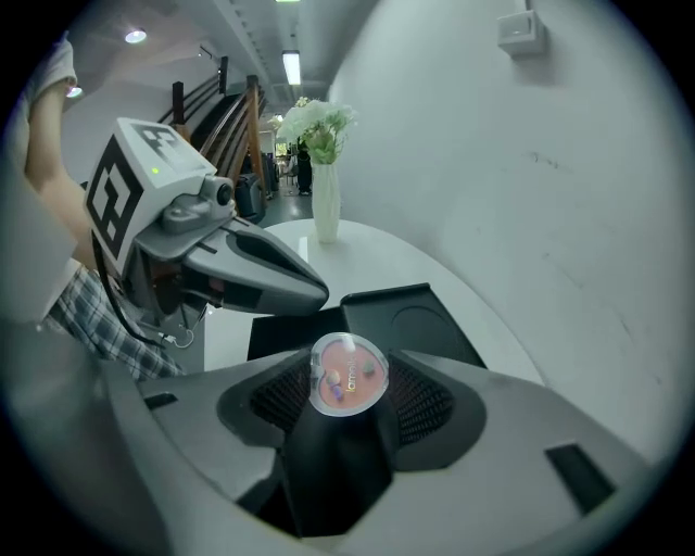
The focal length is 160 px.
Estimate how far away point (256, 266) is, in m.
0.103
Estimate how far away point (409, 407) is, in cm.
7.2
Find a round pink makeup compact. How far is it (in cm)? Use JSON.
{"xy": [349, 367], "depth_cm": 9.7}
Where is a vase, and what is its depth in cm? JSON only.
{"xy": [324, 184], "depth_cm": 36.3}
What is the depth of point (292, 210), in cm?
278.3
